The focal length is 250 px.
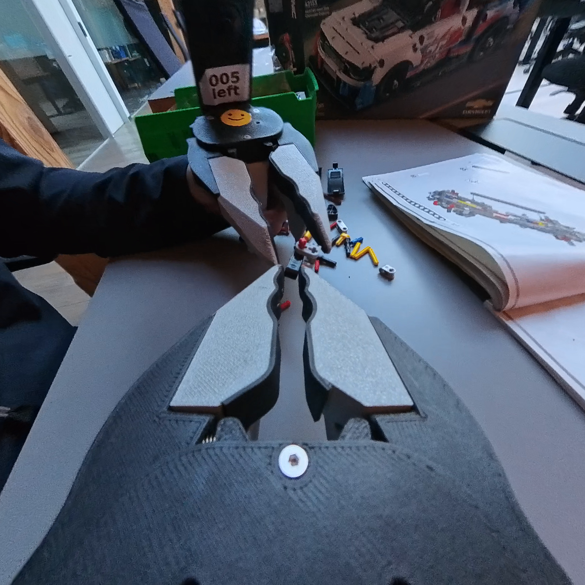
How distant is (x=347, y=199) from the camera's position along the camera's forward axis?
34.4cm

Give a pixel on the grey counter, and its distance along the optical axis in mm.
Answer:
[411, 316], 207 mm

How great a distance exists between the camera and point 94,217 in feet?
0.925

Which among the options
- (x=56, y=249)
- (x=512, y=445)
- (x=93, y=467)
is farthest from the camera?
(x=56, y=249)

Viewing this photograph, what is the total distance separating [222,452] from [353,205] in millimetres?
333

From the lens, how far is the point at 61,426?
0.180m

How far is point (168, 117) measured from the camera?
370 mm

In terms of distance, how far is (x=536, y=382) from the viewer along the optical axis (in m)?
0.163

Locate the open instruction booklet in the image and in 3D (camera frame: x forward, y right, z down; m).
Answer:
[474,228], at (0.231, 0.171, -0.061)

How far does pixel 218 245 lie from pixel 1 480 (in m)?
0.261

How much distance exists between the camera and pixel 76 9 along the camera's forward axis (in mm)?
3242

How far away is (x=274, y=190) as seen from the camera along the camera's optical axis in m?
0.224

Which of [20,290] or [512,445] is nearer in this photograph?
[512,445]

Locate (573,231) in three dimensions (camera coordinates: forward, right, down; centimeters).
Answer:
(22.3, 25.6, -5.5)

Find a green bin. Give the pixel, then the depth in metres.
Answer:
(285, 104), 0.365 metres

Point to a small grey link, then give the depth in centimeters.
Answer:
[386, 270], 23.4 centimeters

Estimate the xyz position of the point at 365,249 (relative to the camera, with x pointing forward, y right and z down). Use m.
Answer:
(0.263, 0.078, -0.046)

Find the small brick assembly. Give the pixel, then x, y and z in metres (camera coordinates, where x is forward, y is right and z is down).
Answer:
(304, 253), at (0.155, 0.008, -0.025)

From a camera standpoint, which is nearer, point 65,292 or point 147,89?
point 65,292

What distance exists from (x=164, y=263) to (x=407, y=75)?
0.574m

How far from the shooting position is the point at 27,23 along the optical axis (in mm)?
2925

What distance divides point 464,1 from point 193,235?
570 millimetres
